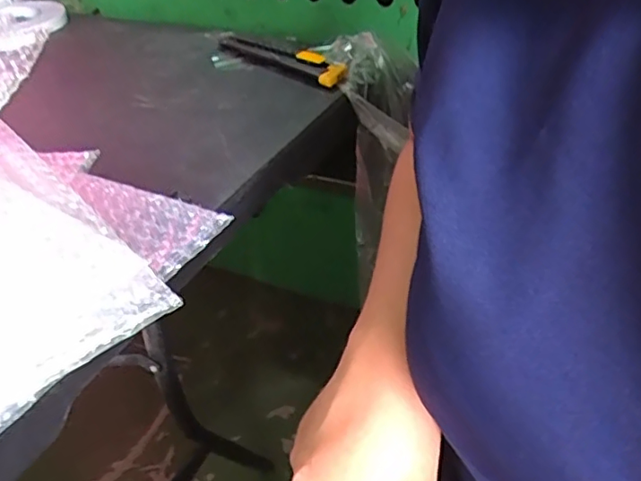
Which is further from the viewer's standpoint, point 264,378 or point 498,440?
point 264,378

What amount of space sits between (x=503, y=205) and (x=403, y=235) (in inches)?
5.81

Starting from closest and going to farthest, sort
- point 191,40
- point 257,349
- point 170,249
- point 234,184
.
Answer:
point 170,249 < point 234,184 < point 191,40 < point 257,349

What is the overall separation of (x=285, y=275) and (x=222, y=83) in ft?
2.542

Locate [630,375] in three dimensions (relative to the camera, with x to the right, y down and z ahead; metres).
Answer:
(0.097, 0.042, 0.184)

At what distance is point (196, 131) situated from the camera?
465 mm

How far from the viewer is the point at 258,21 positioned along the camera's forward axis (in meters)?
0.843

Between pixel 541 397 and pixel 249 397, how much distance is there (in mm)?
1085

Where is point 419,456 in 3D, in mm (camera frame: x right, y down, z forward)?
(50, 109, 297)

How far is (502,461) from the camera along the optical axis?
21.7cm

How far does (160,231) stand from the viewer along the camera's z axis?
1.024 feet

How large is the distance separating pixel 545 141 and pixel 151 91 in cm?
41.6

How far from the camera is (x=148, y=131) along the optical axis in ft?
1.534

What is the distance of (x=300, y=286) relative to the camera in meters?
1.336

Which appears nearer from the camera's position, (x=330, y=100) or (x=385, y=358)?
(x=385, y=358)

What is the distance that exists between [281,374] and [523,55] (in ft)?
3.720

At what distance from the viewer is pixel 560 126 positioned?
8.05 inches

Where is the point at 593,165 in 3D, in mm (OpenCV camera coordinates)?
(91, -25, 196)

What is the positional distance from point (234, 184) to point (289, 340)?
0.939m

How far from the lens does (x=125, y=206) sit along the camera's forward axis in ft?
1.075

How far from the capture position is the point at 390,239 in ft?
1.253

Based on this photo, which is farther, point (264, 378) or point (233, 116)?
point (264, 378)

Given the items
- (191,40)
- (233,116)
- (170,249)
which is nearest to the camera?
(170,249)
